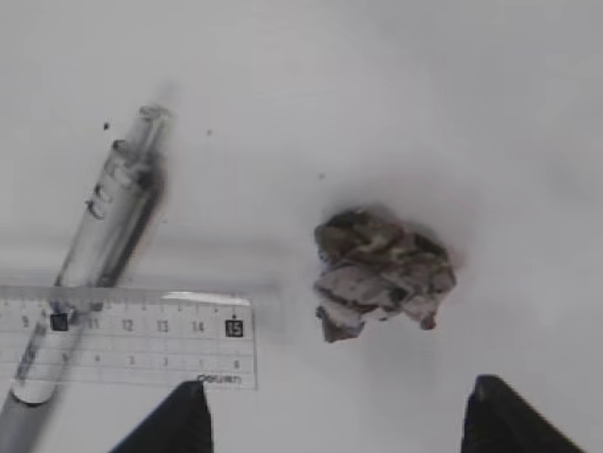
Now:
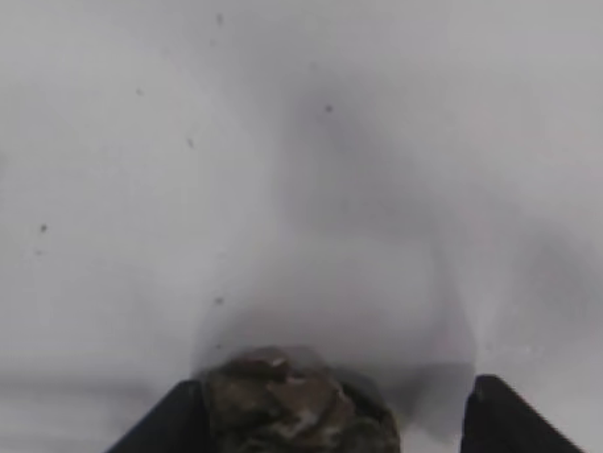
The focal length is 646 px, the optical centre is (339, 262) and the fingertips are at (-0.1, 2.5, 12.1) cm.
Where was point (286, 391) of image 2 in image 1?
[366, 229]
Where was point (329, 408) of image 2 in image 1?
[396, 239]
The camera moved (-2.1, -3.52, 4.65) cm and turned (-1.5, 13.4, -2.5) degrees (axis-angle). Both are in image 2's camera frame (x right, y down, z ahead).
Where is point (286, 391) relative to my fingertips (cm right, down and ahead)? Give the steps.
Match in image 1: (366, 229)
Lens distortion: small
With the camera's turn undone = (366, 229) rotated by (1.5, -13.4, 2.5) degrees = (215, 209)
Shift in y = 209 - 391 = -182 px
Pixels from centre = 209 - 262 = -53 px
Depth = (focal length · move down - pixels from centre · move ahead) / shift = (646 · (-3.52) - (-53) · 4.65) / (-182) = (-2273.92 - (-246.45)) / (-182) = -2027.47 / (-182) = 11.1 cm
Right of the camera = (x - centre x) · depth / focal length = (286 - 339) · 11.1 / 646 = -0.9 cm
Down from the camera = (y - centre y) · depth / focal length = (391 - 262) · 11.1 / 646 = 2.2 cm
Offset = (right, down, depth) - fingertips = (-0.9, 2.2, 11.1) - (-0.1, 2.5, 12.1) = (-0.8, -0.3, -1.0) cm
Between the fingers? yes
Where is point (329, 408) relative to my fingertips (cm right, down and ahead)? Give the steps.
Match in image 1: (396, 239)
Lens distortion: small
With the camera's turn undone = (396, 239) rotated by (1.5, -13.4, 2.5) degrees = (245, 221)
Shift in y = 221 - 408 = -187 px
Pixels from centre = 221 - 262 = -41 px
Depth = (focal length · move down - pixels from centre · move ahead) / shift = (646 · (-3.52) - (-41) · 4.65) / (-187) = (-2273.92 - (-190.65)) / (-187) = -2083.27 / (-187) = 11.1 cm
Right of the camera = (x - centre x) · depth / focal length = (329 - 339) · 11.1 / 646 = -0.2 cm
Down from the camera = (y - centre y) · depth / focal length = (408 - 262) · 11.1 / 646 = 2.5 cm
Offset = (right, down, depth) - fingertips = (-0.2, 2.5, 11.1) - (-0.1, 2.5, 12.1) = (-0.1, 0.0, -1.0) cm
Between the fingers? yes
